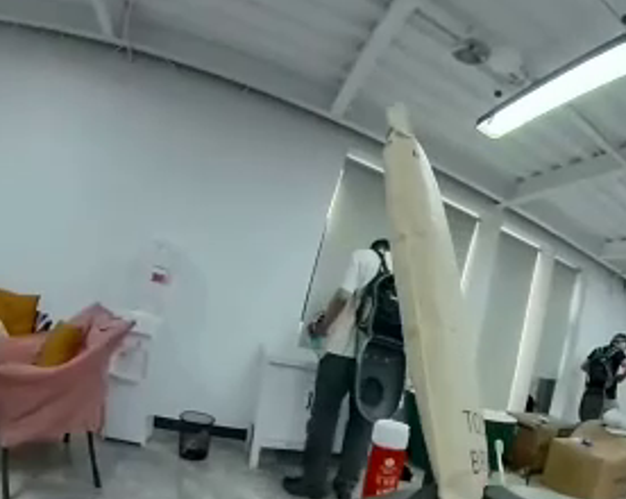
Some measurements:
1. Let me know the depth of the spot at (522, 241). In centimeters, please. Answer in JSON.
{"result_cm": 352.4}
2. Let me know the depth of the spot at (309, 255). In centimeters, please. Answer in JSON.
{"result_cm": 295.2}
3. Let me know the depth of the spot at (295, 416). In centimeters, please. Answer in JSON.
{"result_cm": 224.5}
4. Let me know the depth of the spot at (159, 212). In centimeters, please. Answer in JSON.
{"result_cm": 276.2}
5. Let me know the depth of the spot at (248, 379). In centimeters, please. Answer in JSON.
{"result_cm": 269.0}
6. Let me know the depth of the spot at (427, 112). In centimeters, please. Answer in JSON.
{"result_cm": 270.3}
